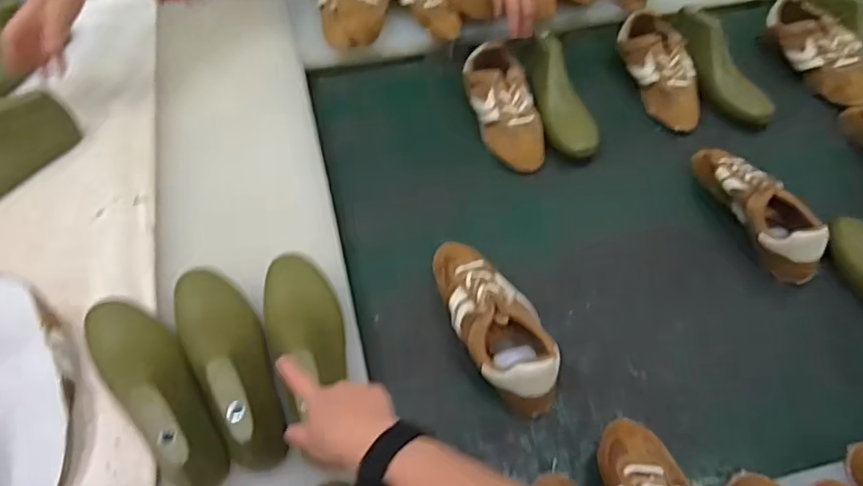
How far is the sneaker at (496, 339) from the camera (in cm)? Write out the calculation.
Edge pixels: (446, 242), (549, 409)
Real size across the line of sight ≈ 24.5 cm
Size in pixels = √((549 - 446)² + (409 - 242)²) = 196 px
Focal length ≈ 580 px
Distance = focal length · real size / size in pixels = 580 · 24.5 / 196 = 72.5 cm
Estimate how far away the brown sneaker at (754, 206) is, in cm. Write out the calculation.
Edge pixels: (699, 150), (817, 270)
Real size across the line of sight ≈ 23.8 cm
Size in pixels = √((817 - 699)² + (270 - 150)²) = 168 px
Distance = focal length · real size / size in pixels = 580 · 23.8 / 168 = 82.2 cm
